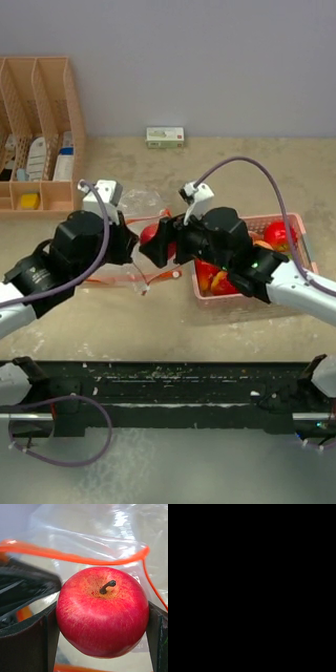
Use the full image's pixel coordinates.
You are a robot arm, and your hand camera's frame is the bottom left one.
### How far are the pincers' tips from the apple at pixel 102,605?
1.8 inches

